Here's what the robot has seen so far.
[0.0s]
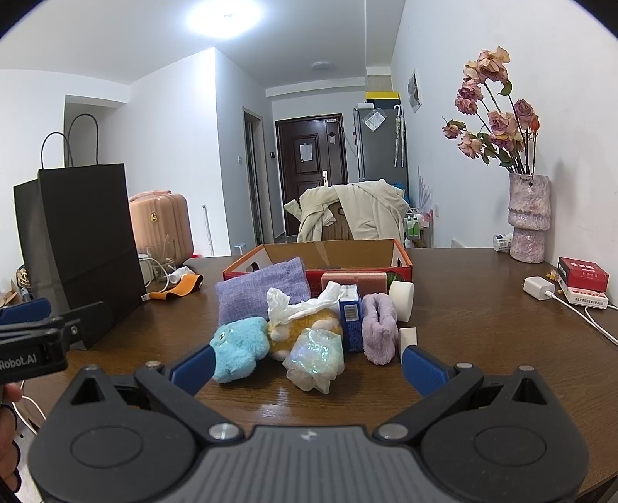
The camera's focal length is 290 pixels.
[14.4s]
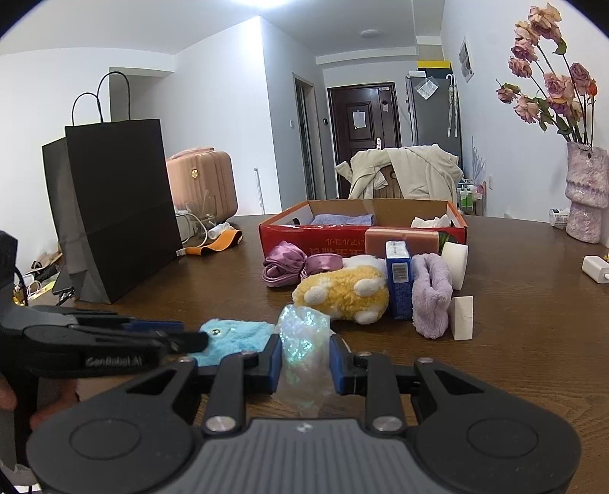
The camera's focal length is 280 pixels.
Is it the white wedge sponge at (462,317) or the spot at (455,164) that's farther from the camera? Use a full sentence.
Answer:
Between the white wedge sponge at (462,317) and the spot at (455,164), the more distant from the lens is the spot at (455,164).
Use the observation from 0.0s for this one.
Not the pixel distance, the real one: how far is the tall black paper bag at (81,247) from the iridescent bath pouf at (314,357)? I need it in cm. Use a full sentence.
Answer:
The 3D distance between the tall black paper bag at (81,247) and the iridescent bath pouf at (314,357) comes to 46.0cm.
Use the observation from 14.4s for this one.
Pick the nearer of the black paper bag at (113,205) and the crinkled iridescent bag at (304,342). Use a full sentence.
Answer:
When the black paper bag at (113,205) and the crinkled iridescent bag at (304,342) are compared by distance to the camera, the closer is the crinkled iridescent bag.
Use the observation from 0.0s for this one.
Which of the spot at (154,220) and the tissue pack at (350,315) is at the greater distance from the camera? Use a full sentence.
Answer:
Between the tissue pack at (350,315) and the spot at (154,220), the one that lies farther from the camera is the spot at (154,220).
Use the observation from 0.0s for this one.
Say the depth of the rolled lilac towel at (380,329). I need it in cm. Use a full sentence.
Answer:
The camera is separated from the rolled lilac towel at (380,329) by 31.6cm.
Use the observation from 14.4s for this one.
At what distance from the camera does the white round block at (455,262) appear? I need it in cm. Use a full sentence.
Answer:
From the lens, the white round block at (455,262) is about 31.2cm away.
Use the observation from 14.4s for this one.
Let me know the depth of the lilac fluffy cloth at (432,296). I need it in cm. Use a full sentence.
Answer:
The camera sees the lilac fluffy cloth at (432,296) at a depth of 24.3cm.
